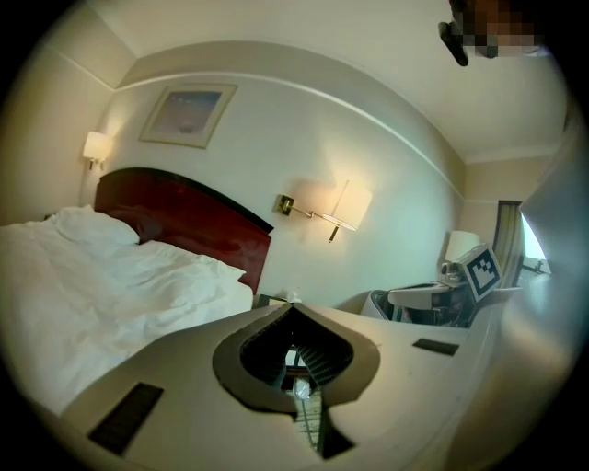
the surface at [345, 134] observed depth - 36.6in
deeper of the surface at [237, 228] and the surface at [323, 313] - The surface at [237, 228]
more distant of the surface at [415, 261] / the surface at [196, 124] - The surface at [415, 261]
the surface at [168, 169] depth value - 31.8in
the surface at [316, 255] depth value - 40.8in
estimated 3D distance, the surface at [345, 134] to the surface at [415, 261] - 57.1in
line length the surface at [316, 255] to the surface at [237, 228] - 23.6in
